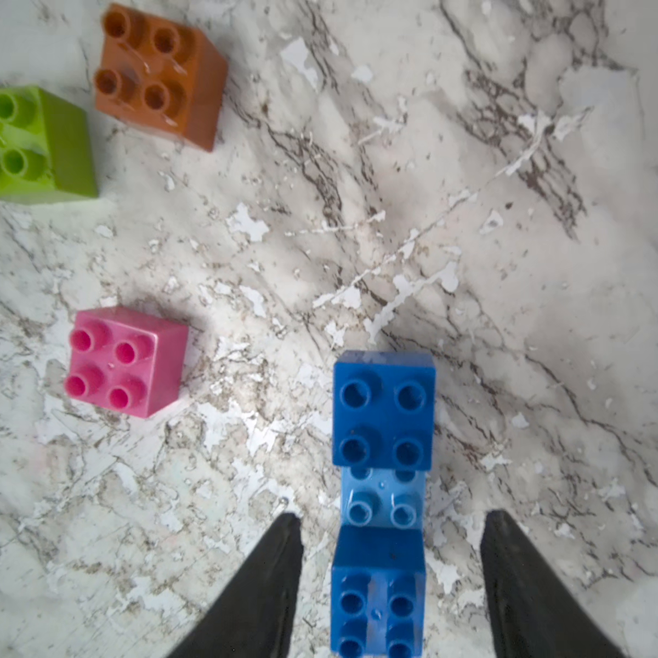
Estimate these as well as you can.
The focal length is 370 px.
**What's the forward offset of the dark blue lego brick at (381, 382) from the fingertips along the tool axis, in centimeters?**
2.9

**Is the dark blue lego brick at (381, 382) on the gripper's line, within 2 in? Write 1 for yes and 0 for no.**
1

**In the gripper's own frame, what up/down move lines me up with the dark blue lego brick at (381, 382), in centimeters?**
2.5 up

